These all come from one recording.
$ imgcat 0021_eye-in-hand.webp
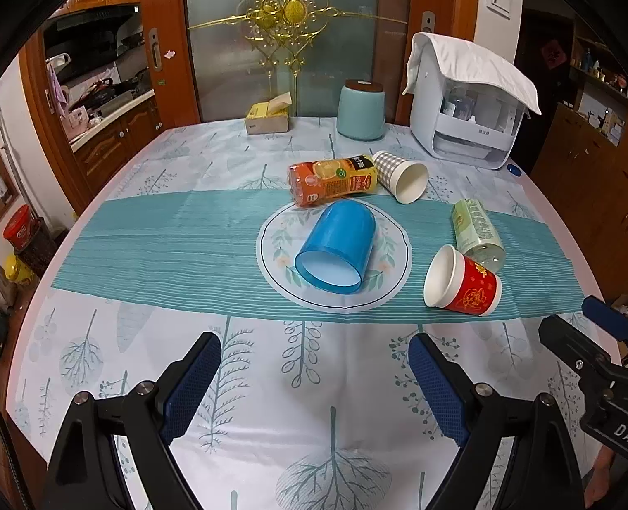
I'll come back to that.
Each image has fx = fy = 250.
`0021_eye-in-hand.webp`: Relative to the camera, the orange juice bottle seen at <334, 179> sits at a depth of 347mm.
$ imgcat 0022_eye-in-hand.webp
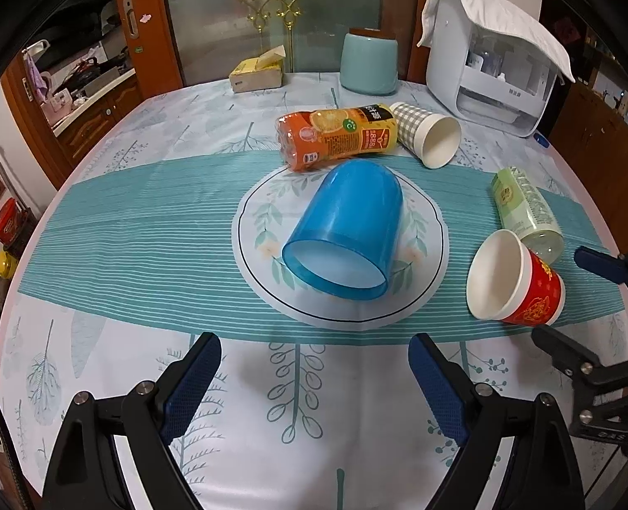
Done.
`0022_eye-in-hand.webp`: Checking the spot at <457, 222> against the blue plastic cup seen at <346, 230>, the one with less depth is the blue plastic cup seen at <346, 230>.
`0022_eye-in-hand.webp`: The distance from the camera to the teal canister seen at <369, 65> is 358mm.
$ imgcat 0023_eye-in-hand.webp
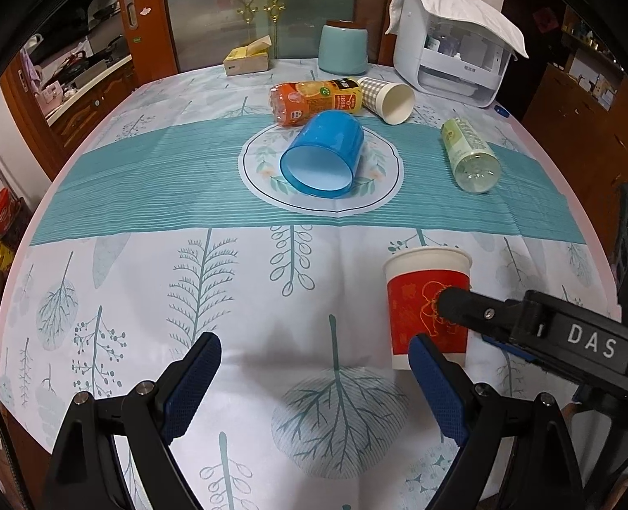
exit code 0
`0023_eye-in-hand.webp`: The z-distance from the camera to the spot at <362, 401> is 159mm.
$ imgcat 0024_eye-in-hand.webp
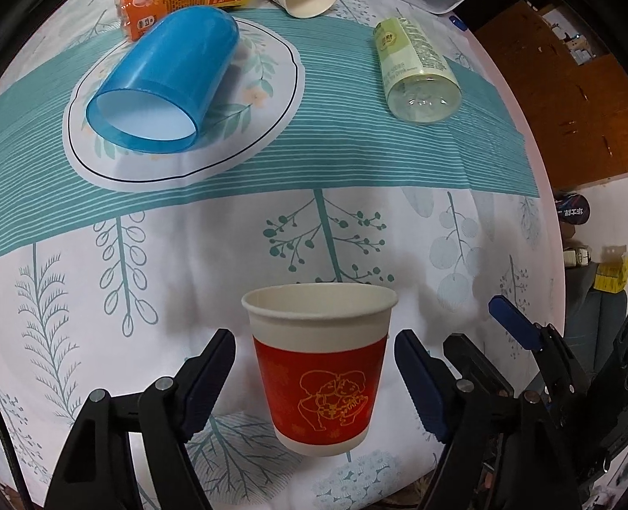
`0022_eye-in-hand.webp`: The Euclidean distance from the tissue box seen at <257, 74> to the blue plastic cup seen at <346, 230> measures 444mm.
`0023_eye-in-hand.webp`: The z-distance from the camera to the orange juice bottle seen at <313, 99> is 299mm.
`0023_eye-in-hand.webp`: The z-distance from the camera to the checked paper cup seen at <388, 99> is 320mm.
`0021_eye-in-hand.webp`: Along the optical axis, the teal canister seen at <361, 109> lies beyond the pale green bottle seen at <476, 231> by 213mm.
